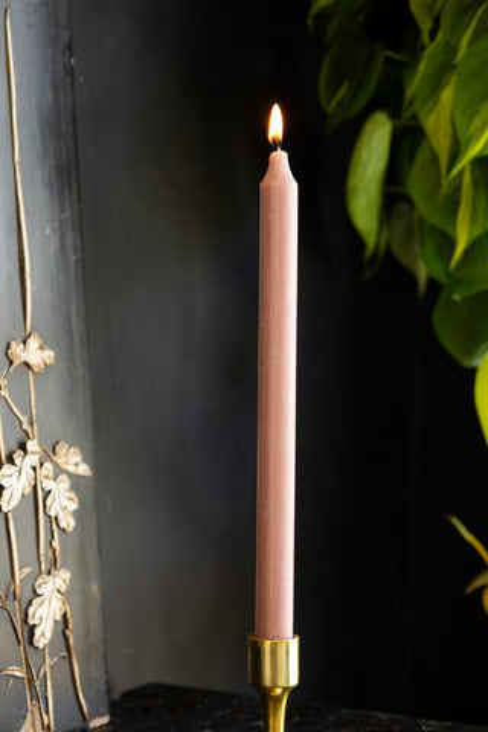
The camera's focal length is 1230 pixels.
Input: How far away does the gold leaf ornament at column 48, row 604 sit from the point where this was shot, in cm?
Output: Its depth is about 79.7 cm.
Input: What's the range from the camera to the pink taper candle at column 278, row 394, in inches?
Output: Approximately 25.4 in.
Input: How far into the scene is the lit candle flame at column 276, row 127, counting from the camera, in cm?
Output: Maybe 67.6 cm.
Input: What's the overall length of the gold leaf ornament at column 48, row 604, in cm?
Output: About 5.2 cm, I think.
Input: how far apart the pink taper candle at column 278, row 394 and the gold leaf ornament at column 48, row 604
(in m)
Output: It comes to 0.252 m.
